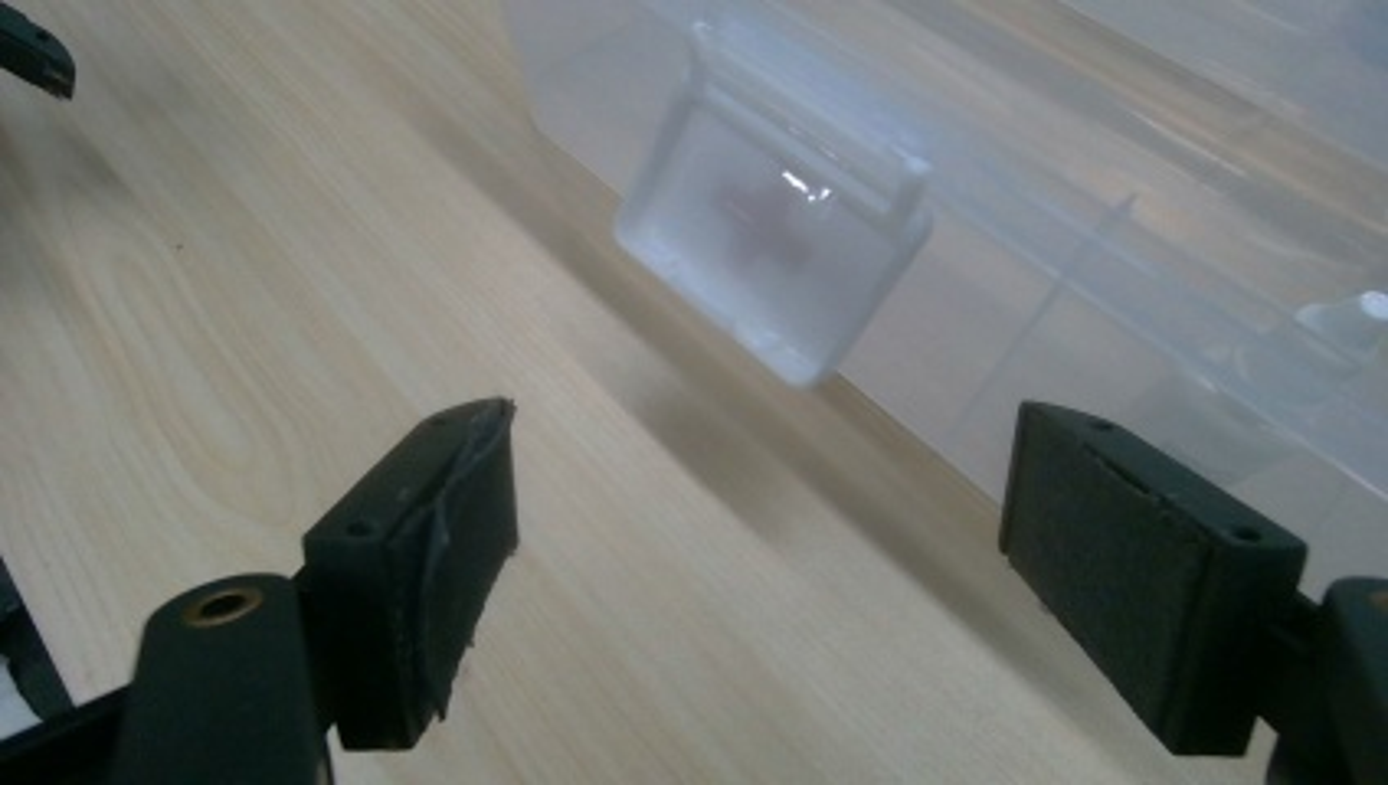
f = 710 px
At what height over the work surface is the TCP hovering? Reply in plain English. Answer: The tips are 94 mm up.
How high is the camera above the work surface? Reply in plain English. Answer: It's 196 mm up.
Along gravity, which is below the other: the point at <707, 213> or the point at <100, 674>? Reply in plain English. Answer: The point at <100, 674> is lower.
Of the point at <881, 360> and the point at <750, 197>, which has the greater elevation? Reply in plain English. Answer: It's the point at <750, 197>.
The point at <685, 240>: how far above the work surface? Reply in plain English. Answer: It's 56 mm up.
